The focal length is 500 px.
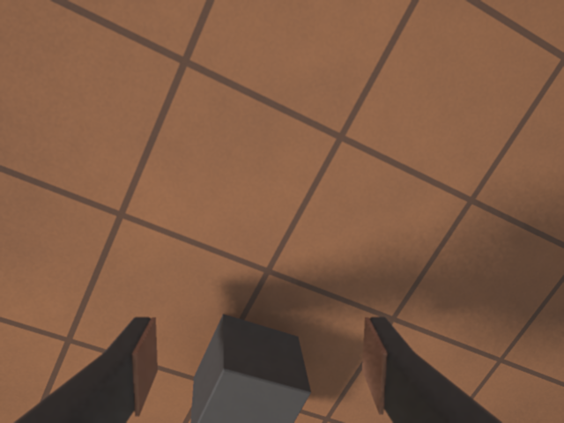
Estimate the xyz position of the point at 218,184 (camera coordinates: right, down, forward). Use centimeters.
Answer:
(-1.7, -0.7, 13.7)

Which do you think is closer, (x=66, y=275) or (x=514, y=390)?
(x=66, y=275)

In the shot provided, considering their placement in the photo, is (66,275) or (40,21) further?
(66,275)

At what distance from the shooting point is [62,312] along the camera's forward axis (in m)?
0.15

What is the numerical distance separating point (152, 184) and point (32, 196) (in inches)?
1.23

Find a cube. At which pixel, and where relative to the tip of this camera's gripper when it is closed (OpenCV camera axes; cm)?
(249, 375), offset (-0.3, 0.9, 0.4)

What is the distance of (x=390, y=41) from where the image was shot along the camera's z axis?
12.8cm

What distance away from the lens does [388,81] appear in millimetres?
131

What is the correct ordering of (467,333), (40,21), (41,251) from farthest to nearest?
1. (467,333)
2. (41,251)
3. (40,21)

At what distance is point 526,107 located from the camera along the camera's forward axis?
139 mm

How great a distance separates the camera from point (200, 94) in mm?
127

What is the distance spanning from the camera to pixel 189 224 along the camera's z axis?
0.14m

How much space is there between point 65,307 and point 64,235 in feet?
0.08

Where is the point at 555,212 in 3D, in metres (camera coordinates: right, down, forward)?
(0.083, 0.000, 0.153)

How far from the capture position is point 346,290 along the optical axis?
155 mm

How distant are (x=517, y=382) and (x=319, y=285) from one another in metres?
0.09

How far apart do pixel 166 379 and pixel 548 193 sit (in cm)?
13.1

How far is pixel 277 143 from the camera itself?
13.4 centimetres
